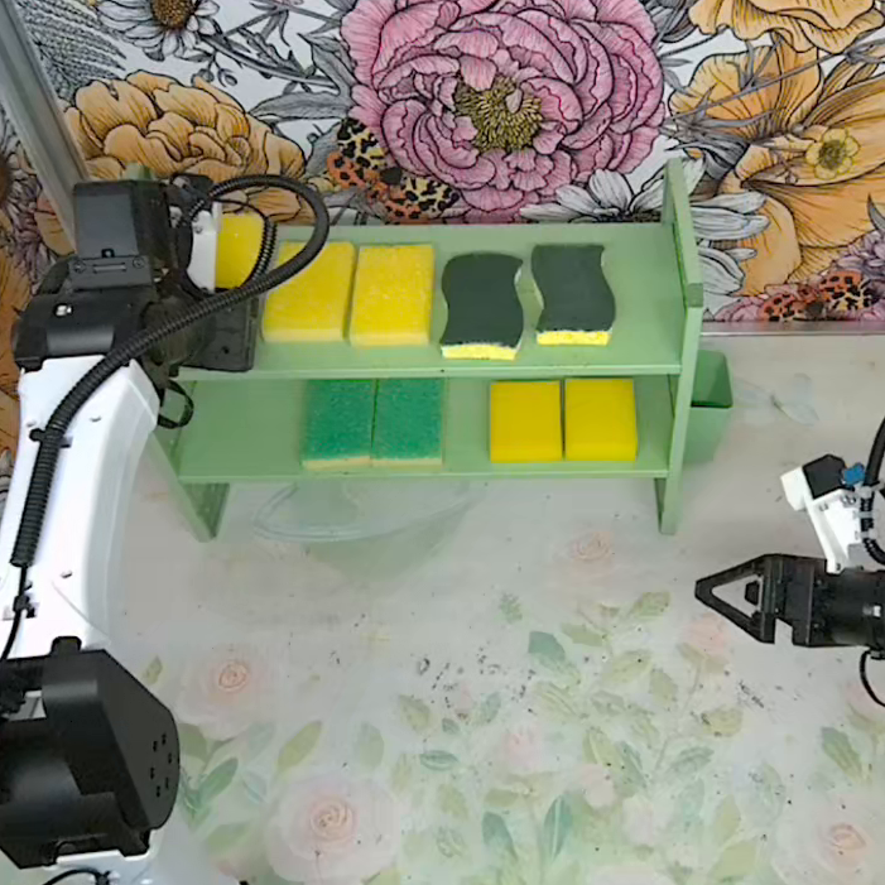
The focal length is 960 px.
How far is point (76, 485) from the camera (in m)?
0.50
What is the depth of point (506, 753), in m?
0.89
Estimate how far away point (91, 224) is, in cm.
61.1
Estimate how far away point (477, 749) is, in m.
0.89
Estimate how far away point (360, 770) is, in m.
0.88
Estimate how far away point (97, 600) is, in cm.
48.2
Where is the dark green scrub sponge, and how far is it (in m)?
(577, 311), 0.846 m
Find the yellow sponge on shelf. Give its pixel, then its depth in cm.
(600, 414), 96.2 cm
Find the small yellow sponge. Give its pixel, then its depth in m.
(524, 414), 0.960 m
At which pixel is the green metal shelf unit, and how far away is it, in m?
(398, 355), 0.834 m
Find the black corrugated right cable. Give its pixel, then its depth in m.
(879, 472), 0.737 m
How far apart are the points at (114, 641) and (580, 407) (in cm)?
55.8
